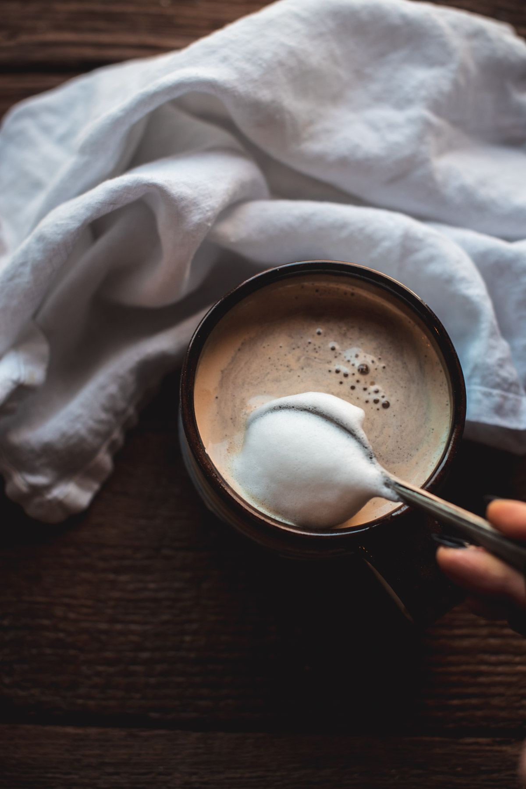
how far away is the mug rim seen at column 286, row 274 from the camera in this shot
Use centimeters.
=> 24.6 cm or so.
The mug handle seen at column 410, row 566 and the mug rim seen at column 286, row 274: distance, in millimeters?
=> About 108 mm.
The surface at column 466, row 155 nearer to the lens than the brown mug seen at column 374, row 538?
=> No
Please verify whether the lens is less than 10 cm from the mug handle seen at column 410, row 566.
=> No
